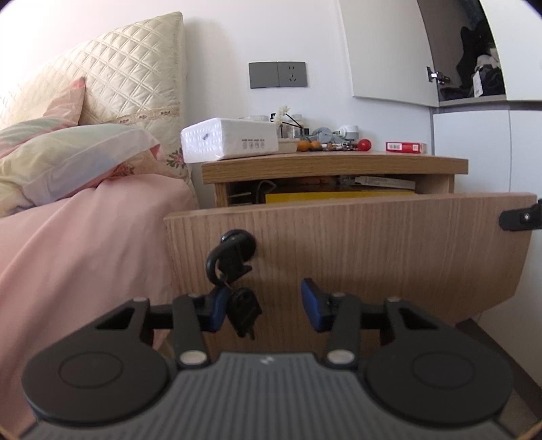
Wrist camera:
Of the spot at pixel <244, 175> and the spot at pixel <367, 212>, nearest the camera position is the spot at pixel <367, 212>.
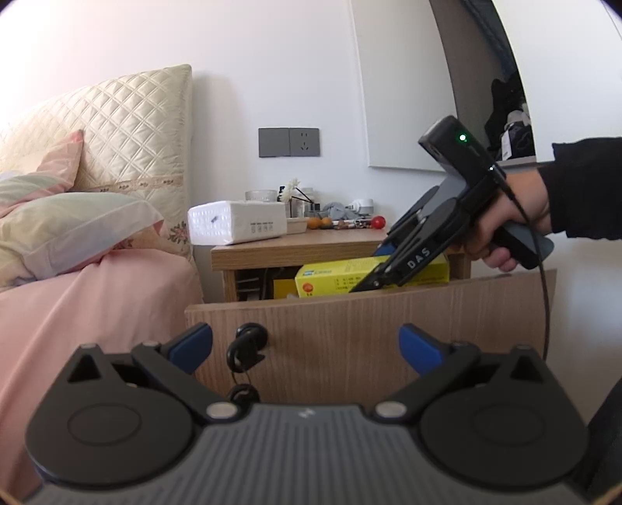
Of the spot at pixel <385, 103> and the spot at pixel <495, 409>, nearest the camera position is the spot at pixel <495, 409>.
